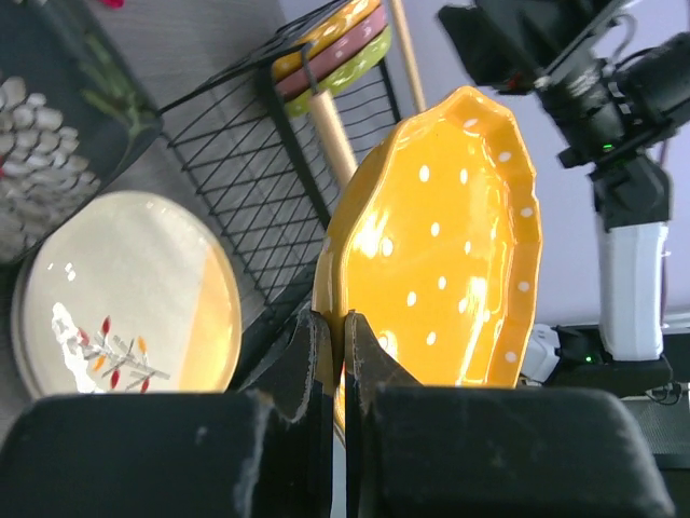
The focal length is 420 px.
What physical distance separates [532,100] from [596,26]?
15.91 inches

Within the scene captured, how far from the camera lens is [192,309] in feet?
1.284

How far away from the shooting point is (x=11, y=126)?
10.38 inches

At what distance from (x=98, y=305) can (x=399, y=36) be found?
594 millimetres

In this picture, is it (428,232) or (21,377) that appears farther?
(21,377)

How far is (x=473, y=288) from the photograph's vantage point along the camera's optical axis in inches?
9.32

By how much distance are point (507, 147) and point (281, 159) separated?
1.490ft

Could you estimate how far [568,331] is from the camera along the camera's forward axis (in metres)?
0.570

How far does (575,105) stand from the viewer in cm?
38.5

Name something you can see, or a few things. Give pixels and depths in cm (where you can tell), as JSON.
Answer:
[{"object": "round cream plate", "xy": [129, 291], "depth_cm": 33.4}, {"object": "black wire dish rack", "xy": [259, 140]}, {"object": "orange dotted plate", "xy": [442, 248], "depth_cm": 20.6}]

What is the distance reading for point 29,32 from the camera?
11.18 inches

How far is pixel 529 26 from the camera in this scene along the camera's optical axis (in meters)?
0.332

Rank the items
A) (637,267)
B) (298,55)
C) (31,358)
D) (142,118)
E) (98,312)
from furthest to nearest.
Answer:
(298,55)
(637,267)
(142,118)
(98,312)
(31,358)

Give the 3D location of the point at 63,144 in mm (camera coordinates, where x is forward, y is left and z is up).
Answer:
(292, 197, 82)

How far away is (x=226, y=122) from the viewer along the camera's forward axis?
0.522 meters

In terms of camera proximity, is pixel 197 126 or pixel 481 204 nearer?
pixel 481 204

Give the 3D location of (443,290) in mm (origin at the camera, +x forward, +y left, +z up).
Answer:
(214, -49, -15)

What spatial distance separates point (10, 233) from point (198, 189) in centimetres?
22.2
